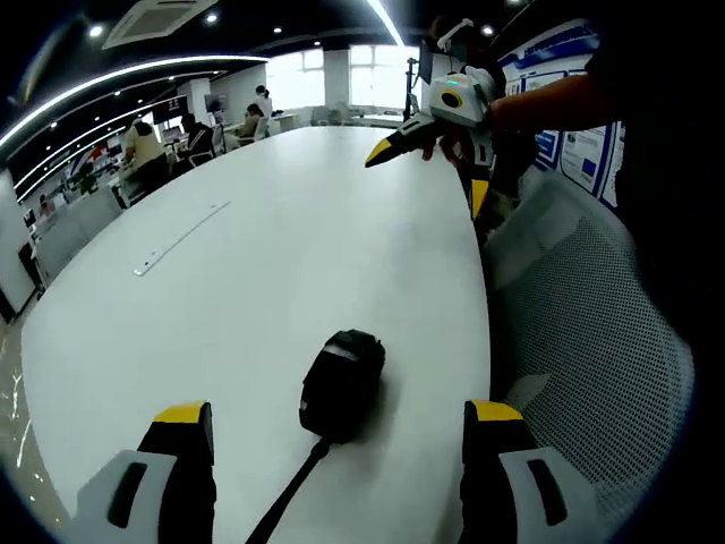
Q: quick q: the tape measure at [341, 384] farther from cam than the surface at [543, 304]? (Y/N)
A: N
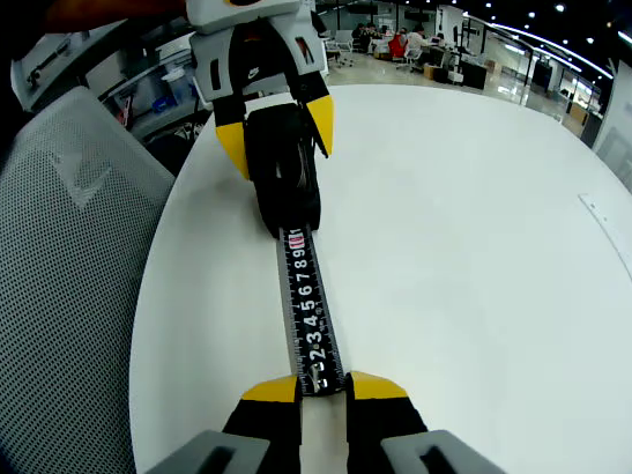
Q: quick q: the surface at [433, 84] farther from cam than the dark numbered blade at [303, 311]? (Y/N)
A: Y
